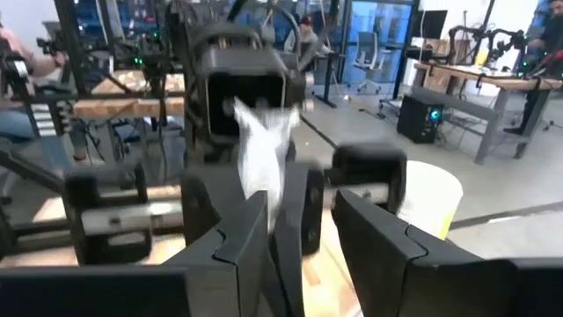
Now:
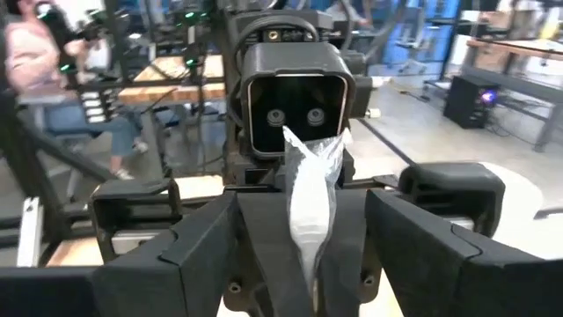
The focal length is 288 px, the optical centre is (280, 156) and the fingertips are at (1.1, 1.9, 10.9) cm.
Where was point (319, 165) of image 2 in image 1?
[267, 139]
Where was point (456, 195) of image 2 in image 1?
[375, 168]
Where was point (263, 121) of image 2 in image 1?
[219, 110]
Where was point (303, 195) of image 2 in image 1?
[255, 159]
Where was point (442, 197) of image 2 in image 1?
[364, 170]
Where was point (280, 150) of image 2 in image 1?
[234, 133]
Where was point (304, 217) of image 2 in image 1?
[259, 177]
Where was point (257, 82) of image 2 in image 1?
[211, 80]
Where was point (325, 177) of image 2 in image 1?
[275, 148]
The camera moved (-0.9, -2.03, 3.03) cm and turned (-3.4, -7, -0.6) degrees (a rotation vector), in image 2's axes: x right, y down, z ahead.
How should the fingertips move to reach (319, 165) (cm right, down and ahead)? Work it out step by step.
Same point in image 1: (267, 139)
Lens distortion: small
Without the rotation = (267, 139) rotated by (3.4, 7, 0.6) degrees = (303, 122)
Shift in y = 122 - 165 = -43 px
Pixels from centre = 122 - 156 = -34 px
Depth = (focal length * move down - pixels from centre * move ahead) / shift = (288 * (-2.03) - (-34) * 3.03) / (-43) = (-584.64 - (-103.02)) / (-43) = -481.62 / (-43) = 11.2 cm
Right of the camera = (x - centre x) * depth / focal length = (319 - 280) * 11.2 / 288 = 1.5 cm
Down from the camera = (y - centre y) * depth / focal length = (165 - 156) * 11.2 / 288 = 0.3 cm
From the fingertips = (right, down, depth) - fingertips = (1.5, 0.3, 11.2) - (1.1, 1.9, 10.9) = (0.4, -1.6, 0.3) cm
Between the fingers? maybe
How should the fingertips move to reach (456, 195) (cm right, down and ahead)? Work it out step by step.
Same point in image 1: (375, 168)
Lens distortion: small
Without the rotation = (375, 168) rotated by (3.4, 7, 0.6) degrees = (416, 152)
Shift in y = 152 - 195 = -43 px
Pixels from centre = 152 - 156 = -4 px
Depth = (focal length * move down - pixels from centre * move ahead) / shift = (288 * (-2.03) - (-4) * 3.03) / (-43) = (-584.64 - (-12.12)) / (-43) = -572.52 / (-43) = 13.3 cm
Right of the camera = (x - centre x) * depth / focal length = (456 - 280) * 13.3 / 288 = 8.1 cm
Down from the camera = (y - centre y) * depth / focal length = (195 - 156) * 13.3 / 288 = 1.8 cm
From the fingertips = (right, down, depth) - fingertips = (8.1, 1.8, 13.3) - (1.1, 1.9, 10.9) = (7.0, -0.1, 2.4) cm
Between the fingers? no
